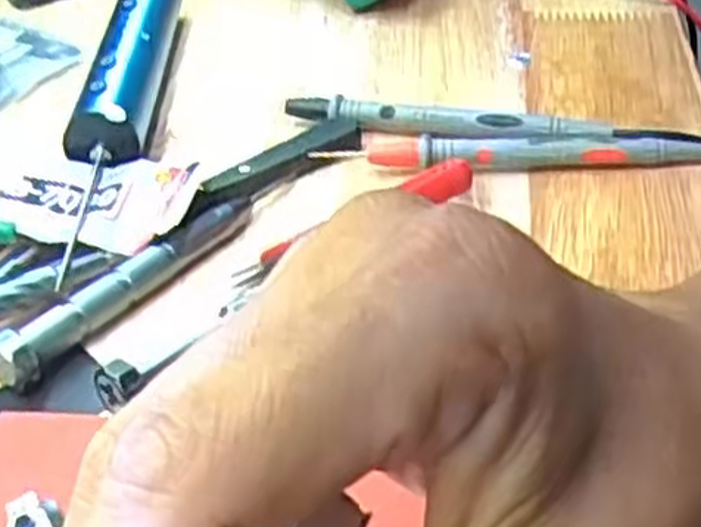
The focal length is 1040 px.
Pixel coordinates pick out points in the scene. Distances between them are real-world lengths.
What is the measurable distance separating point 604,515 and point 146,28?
0.350 m

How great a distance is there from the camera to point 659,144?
0.387m

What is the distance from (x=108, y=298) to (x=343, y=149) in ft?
0.372

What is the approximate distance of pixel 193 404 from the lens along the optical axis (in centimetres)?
12.2

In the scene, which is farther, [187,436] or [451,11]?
[451,11]

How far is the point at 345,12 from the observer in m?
0.509

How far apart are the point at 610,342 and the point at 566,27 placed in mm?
369

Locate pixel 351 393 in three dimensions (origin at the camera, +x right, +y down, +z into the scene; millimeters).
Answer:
(0, 15, 122)

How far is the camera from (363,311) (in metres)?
0.126

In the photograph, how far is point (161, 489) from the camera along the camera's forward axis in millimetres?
115

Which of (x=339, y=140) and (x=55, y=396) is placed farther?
(x=339, y=140)

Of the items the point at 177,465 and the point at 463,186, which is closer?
the point at 177,465

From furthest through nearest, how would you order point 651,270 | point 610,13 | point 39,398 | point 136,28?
point 610,13
point 136,28
point 651,270
point 39,398

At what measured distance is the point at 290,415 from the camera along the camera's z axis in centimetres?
11.9

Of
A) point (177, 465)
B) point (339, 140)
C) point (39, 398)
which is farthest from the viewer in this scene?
point (339, 140)

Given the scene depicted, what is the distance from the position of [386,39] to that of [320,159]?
0.439ft

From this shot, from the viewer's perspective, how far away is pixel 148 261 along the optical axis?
1.096 feet

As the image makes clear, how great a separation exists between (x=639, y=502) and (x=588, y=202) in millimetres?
239

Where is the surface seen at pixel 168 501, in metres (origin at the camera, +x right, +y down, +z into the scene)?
(-0.020, 0.026, 0.115)

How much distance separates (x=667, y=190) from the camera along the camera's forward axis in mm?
374

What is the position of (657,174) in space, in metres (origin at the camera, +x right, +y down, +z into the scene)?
(0.111, -0.032, 0.381)

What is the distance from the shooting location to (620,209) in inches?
14.47

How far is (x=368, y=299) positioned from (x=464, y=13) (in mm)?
395
